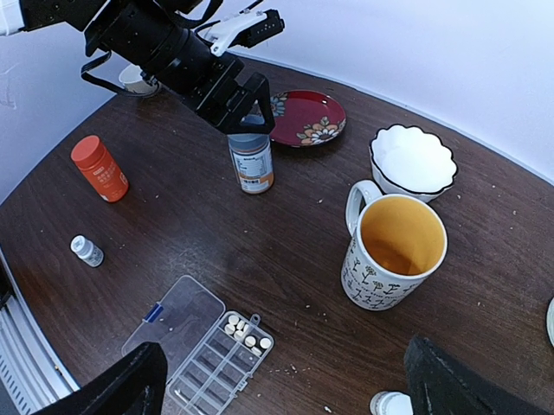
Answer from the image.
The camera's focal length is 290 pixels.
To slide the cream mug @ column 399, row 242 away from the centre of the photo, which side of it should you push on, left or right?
Left.
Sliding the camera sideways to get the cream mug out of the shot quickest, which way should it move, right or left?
Left.
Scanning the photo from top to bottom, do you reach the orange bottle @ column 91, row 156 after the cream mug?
No.
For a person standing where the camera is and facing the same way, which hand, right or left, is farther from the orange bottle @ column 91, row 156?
Right.
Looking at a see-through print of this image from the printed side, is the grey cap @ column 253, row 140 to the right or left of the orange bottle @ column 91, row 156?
Right.
